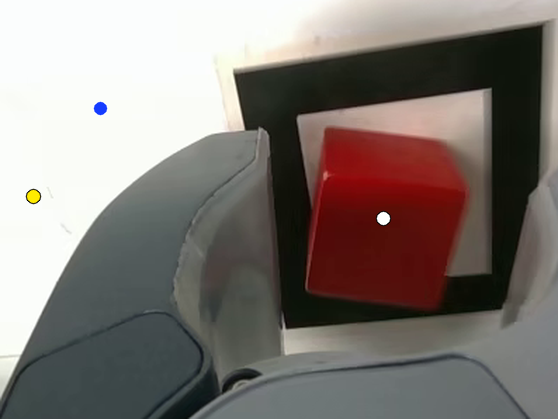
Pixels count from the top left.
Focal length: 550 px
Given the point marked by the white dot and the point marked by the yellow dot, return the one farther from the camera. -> The point marked by the yellow dot
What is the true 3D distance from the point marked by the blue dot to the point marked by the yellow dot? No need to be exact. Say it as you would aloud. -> Forty-seven millimetres
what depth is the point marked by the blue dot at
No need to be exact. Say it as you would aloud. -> One hundred eighty-five millimetres
